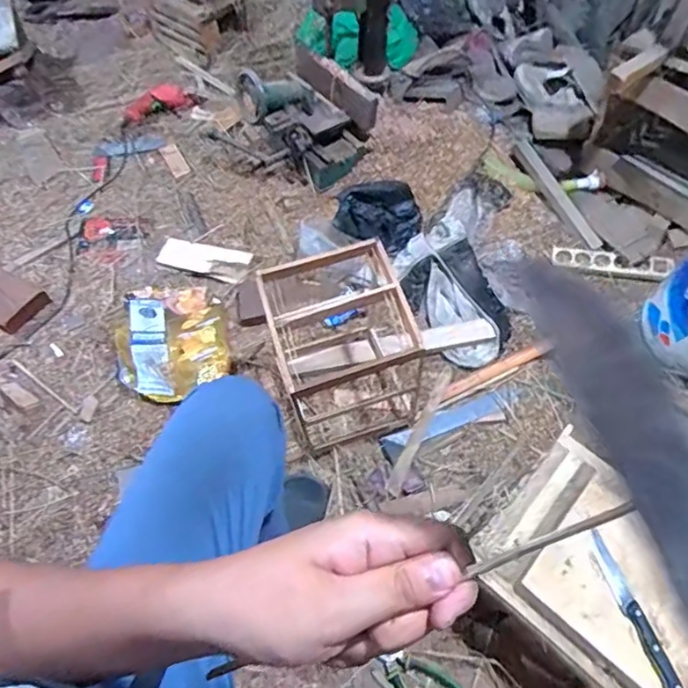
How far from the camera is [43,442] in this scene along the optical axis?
108.1 centimetres

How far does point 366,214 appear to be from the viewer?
4.058 feet

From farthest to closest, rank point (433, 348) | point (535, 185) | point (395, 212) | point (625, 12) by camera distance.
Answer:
1. point (625, 12)
2. point (535, 185)
3. point (395, 212)
4. point (433, 348)

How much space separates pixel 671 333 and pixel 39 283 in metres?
1.385

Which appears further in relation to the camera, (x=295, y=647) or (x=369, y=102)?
(x=369, y=102)

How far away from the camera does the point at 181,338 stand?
1.210 metres

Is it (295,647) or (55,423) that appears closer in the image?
(295,647)

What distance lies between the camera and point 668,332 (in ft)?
3.862

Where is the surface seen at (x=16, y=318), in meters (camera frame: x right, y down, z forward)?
(-0.713, -0.056, 1.224)

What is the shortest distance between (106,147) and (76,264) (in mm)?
385

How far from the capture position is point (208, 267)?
4.284 ft

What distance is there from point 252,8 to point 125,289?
3.478ft

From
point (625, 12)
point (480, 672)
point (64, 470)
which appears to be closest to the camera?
point (480, 672)

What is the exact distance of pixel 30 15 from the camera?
6.027 feet

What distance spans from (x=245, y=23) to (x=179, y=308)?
1.038 metres

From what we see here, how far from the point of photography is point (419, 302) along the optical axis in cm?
124.4

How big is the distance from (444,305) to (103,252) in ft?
2.667

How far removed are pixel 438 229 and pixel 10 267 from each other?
0.987 metres

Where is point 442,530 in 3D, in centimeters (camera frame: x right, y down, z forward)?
(4.8, 9.0, 27.4)

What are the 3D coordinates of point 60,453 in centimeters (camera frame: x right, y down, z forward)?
(-54.1, 20.9, 107.3)

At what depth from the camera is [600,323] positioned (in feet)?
0.625

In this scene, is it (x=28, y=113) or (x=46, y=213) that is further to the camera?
(x=28, y=113)

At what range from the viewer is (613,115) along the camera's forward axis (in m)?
1.488
